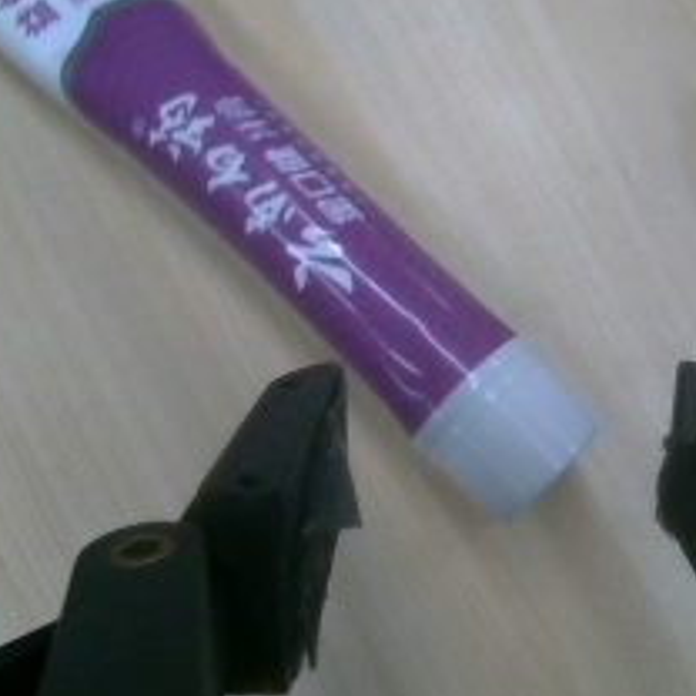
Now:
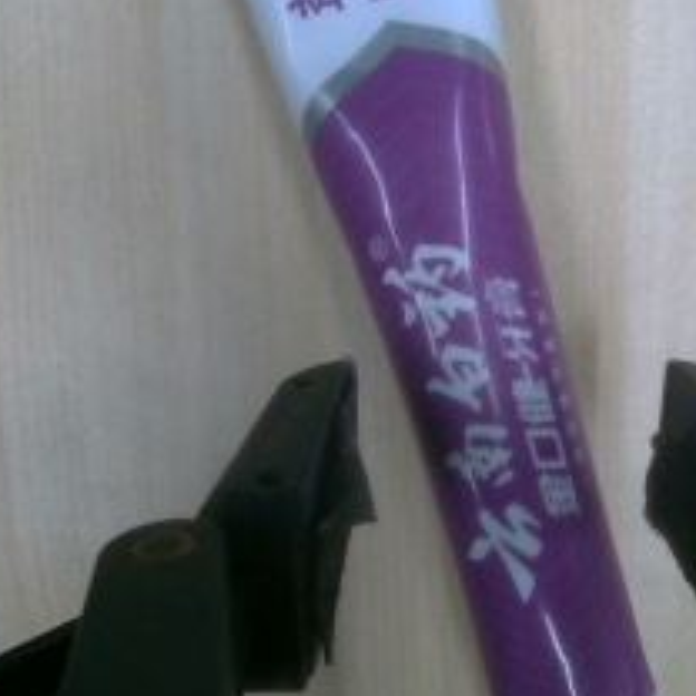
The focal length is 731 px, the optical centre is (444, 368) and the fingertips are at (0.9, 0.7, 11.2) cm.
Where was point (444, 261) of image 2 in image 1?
[181, 105]
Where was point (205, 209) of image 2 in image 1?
[50, 223]
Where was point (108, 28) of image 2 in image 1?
out of view
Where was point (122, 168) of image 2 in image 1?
out of view
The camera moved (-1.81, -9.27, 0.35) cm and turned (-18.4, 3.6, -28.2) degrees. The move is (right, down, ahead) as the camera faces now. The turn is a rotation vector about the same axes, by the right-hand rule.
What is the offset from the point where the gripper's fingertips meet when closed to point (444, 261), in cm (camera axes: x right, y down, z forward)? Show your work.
Match in image 1: (181, 105)
Lens distortion: small
Corrected for the turn = (181, 105) rotated by (18.4, -3.6, 28.2) degrees = (326, -349)
Shift in y = -349 − 261 = -610 px
Pixels from centre = -349 − 368 = -717 px
Depth = (focal length × move down − pixels from centre × move ahead) ÷ shift = (731 × (-9.27) − (-717) × 0.35) ÷ (-610) = (-6776.37 − (-250.95)) ÷ (-610) = -6525.42 ÷ (-610) = 10.7 cm
Right of the camera = (x − centre x) × depth ÷ focal length = (444 − 444) × 10.7 ÷ 731 = 0.0 cm
Down from the camera = (y − centre y) × depth ÷ focal length = (261 − 368) × 10.7 ÷ 731 = -1.6 cm
From the fingertips = (right, down, depth) − fingertips = (0.0, -1.6, 10.7) − (0.9, 0.7, 11.2) = (-0.9, -2.3, -0.5) cm
Would the fingertips close on that exact spot? no
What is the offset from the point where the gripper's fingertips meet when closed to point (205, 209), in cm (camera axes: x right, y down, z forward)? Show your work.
Match in image 1: (50, 223)
Lens distortion: small
Corrected for the turn = (50, 223) rotated by (18.4, -3.6, 28.2) degrees = (119, -283)
Shift in y = -283 − 209 = -492 px
Pixels from centre = -283 − 368 = -651 px
Depth = (focal length × move down − pixels from centre × move ahead) ÷ shift = (731 × (-9.27) − (-651) × 0.35) ÷ (-492) = (-6776.37 − (-227.85)) ÷ (-492) = -6548.52 ÷ (-492) = 13.3 cm
Right of the camera = (x − centre x) × depth ÷ focal length = (205 − 444) × 13.3 ÷ 731 = -4.3 cm
Down from the camera = (y − centre y) × depth ÷ focal length = (209 − 368) × 13.3 ÷ 731 = -2.9 cm
From the fingertips = (right, down, depth) − fingertips = (-4.3, -2.9, 13.3) − (0.9, 0.7, 11.2) = (-5.2, -3.6, 2.1) cm
Would the fingertips close on that exact spot? no
